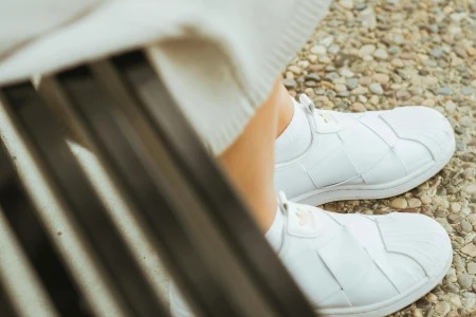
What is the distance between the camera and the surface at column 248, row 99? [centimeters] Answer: Estimated at 88.7 cm.
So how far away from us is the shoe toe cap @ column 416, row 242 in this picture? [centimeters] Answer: 117.1 cm from the camera.
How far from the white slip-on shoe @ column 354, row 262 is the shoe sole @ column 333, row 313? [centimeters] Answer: ~4.9 cm
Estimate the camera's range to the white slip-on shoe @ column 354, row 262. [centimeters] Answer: About 114.0 cm.
